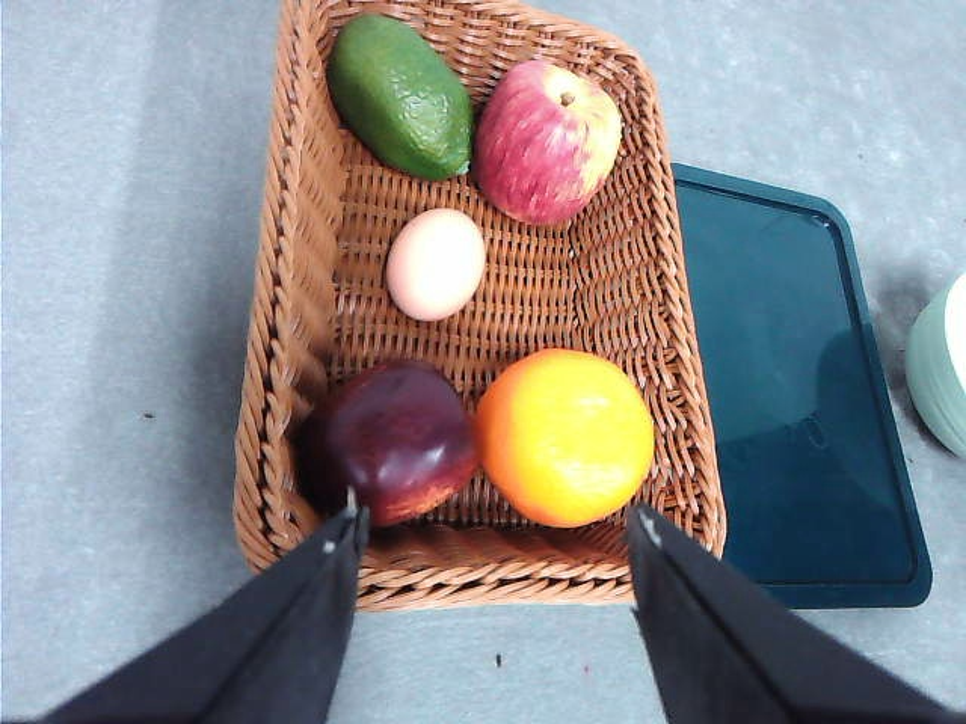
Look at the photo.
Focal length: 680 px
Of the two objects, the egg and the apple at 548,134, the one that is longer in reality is the apple.
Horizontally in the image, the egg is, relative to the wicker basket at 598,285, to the left.
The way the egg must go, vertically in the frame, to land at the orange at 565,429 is down.
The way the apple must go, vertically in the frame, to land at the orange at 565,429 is down.
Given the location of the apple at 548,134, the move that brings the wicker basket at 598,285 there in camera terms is 0.030 m left, 0.065 m up and 0.047 m back.
